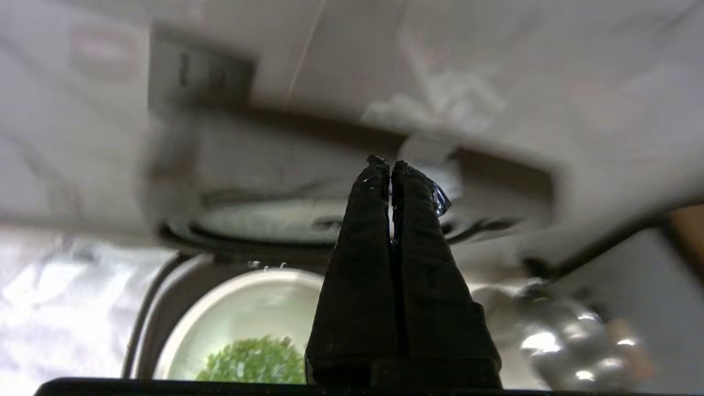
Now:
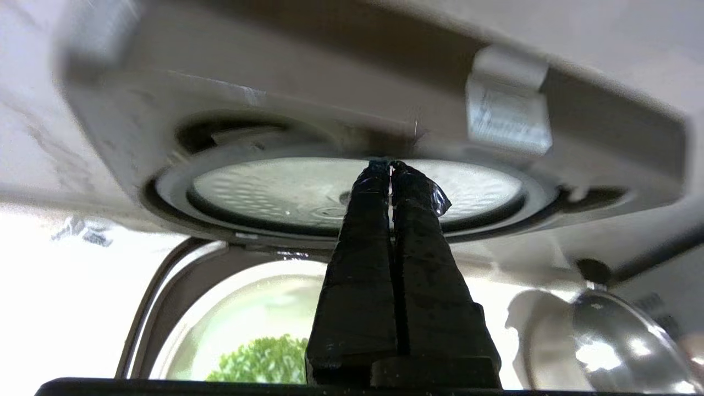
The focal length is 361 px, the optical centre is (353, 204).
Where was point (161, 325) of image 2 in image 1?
[161, 329]
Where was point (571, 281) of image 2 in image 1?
[519, 278]
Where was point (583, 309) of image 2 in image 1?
[527, 303]
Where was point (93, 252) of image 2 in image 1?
[82, 268]
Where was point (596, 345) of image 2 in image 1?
[538, 332]
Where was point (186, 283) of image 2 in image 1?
[179, 292]
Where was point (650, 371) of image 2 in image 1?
[584, 352]
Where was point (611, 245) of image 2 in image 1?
[552, 244]
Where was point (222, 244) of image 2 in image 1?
[209, 256]
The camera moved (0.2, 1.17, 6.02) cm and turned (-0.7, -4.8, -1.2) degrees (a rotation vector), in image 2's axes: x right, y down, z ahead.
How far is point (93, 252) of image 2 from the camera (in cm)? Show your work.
Match in image 1: (82, 268)
Lens distortion: small
Corrected for the turn = (82, 268) rotated by (0.7, 4.8, 1.2) degrees = (126, 255)
Parallax in x = 126 - 93 = 33 px
Pixels from centre = 126 - 353 = -227 px
Depth = (focal length * move right - pixels from centre * move ahead) / parallax = (361 * 0.2 - (-227) * 6.02) / 33 = (72.2 - (-1366.54)) / 33 = 1438.74 / 33 = 43.6 cm
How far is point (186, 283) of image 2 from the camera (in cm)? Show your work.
Match in image 1: (179, 292)
Lens distortion: small
Corrected for the turn = (179, 292) rotated by (0.7, 4.8, 1.2) degrees = (214, 281)
Parallax in x = 214 - 186 = 28 px
Pixels from centre = 214 - 353 = -139 px
Depth = (focal length * move right - pixels from centre * move ahead) / parallax = (361 * 0.2 - (-139) * 6.02) / 28 = (72.2 - (-836.78)) / 28 = 908.98 / 28 = 32.5 cm
